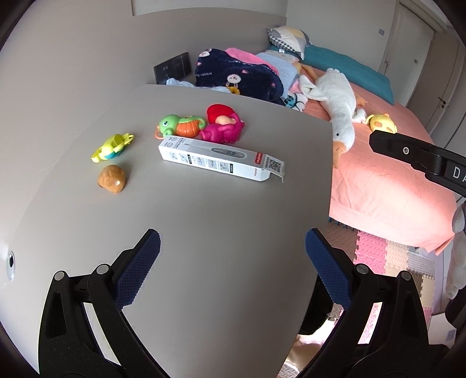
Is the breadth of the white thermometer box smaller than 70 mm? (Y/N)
Y
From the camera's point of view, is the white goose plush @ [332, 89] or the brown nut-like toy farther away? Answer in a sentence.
That would be the white goose plush.
